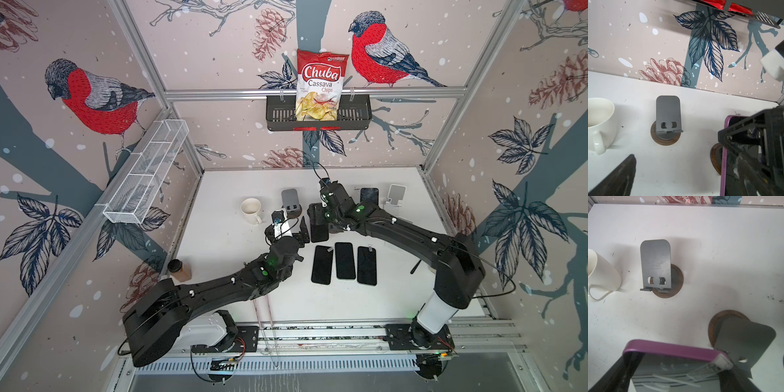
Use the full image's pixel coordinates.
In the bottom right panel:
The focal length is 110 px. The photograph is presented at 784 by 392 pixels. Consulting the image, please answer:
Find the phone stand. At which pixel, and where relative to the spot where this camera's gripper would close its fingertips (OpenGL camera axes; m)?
(746, 340), offset (0.098, -0.014, -0.077)

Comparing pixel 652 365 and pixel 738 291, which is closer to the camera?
pixel 652 365

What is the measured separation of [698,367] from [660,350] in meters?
0.026

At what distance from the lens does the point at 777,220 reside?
31.1 cm

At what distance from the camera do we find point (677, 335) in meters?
0.257

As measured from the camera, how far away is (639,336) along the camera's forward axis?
0.871ft

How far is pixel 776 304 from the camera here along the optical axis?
25.4 cm

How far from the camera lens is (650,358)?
0.229ft

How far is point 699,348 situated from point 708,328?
0.635ft

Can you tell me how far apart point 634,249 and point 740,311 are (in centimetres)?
34.8

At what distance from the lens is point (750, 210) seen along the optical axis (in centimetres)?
33.1

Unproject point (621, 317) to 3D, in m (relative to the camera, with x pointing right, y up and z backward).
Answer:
(-0.177, -0.061, -0.284)

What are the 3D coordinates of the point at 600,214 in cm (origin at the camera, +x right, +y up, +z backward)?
(-36.2, 31.2, -42.1)

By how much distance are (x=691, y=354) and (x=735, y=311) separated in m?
0.211

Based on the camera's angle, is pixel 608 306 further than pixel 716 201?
No

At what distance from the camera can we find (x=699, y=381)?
0.263 ft

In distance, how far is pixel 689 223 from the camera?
0.346 metres

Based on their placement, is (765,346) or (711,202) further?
(711,202)
